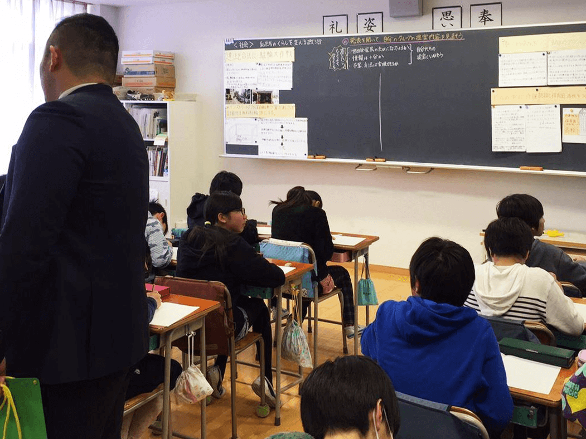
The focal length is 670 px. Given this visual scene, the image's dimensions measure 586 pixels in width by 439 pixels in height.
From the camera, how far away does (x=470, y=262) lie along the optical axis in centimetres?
199

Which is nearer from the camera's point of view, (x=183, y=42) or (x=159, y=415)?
(x=159, y=415)

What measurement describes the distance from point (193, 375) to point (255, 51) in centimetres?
469

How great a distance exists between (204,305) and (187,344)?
1.16 feet

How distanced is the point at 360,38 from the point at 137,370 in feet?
14.7

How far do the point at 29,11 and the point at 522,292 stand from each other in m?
6.29

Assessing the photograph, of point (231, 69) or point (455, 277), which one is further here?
point (231, 69)

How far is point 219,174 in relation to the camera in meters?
4.51

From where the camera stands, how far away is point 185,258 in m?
3.35

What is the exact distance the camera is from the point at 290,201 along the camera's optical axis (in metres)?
4.27

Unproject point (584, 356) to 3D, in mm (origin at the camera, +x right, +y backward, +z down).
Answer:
(930, -2127, 437)

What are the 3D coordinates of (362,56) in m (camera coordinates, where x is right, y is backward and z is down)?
(0.65, -6.23, -1.51)

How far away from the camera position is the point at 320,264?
4.15 metres

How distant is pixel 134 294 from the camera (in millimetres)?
1620

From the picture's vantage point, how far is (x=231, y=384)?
138 inches

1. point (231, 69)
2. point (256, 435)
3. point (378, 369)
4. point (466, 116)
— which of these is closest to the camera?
point (378, 369)

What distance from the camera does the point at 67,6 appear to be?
7.49 meters

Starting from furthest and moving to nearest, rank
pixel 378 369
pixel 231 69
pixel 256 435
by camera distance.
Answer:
1. pixel 231 69
2. pixel 256 435
3. pixel 378 369

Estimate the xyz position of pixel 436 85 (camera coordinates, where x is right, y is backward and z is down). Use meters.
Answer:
(1.27, -5.89, -1.18)

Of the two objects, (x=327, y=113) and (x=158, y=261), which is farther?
(x=327, y=113)

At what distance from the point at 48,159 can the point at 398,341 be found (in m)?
1.09

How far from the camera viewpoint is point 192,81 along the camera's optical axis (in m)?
7.52

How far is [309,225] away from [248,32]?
3.64 meters
